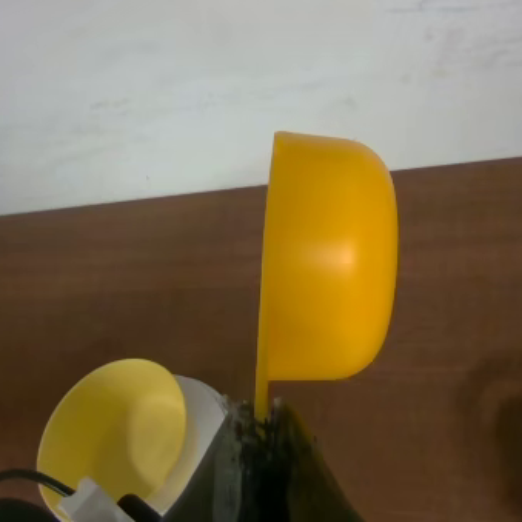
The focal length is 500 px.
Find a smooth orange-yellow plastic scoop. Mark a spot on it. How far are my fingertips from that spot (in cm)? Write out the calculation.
Where the fingertips would meet: at (268, 427), depth ≈ 9.5 cm
Smooth orange-yellow plastic scoop: at (330, 222), depth ≈ 9.9 cm
Ahead = object depth − fingertip depth = 9.9 − 9.5 = 0.4 cm
Right of the fingertips ≈ 1.2 cm
Down from the fingertips ≈ -3.9 cm
Total distance = √(ahead² + right² + down²) = √(0.4² + 1.2² + (-3.9)²) = 4.1 cm
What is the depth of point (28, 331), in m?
0.572
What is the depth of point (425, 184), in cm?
54.2
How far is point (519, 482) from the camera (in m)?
0.344
